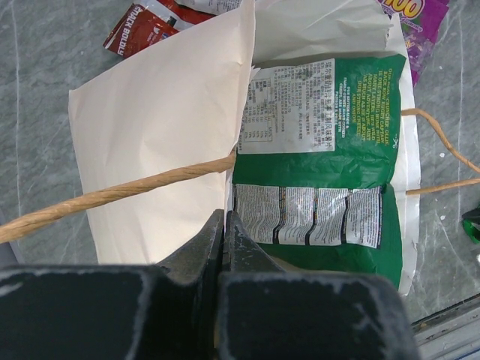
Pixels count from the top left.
* **the green packet @ 313,196 offset left or right of the fingertips (millimetres; positive means right):** +63
* **the green packet @ 313,196 approach depth from the jaw tips (millimetres):** 75
* **fingers to the purple packet @ 422,16 forward along the gripper's pointing direction (millimetres):** 328
